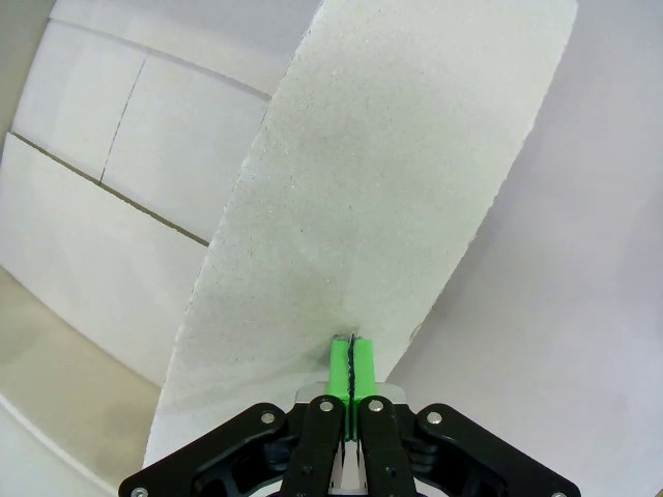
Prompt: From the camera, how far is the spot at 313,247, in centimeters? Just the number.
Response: 12.4

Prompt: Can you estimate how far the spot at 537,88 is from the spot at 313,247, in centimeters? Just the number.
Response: 10.2

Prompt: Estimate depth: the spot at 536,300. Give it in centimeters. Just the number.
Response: 20.5

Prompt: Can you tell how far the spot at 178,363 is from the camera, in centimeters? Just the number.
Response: 13.2

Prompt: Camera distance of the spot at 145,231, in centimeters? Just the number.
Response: 22.1

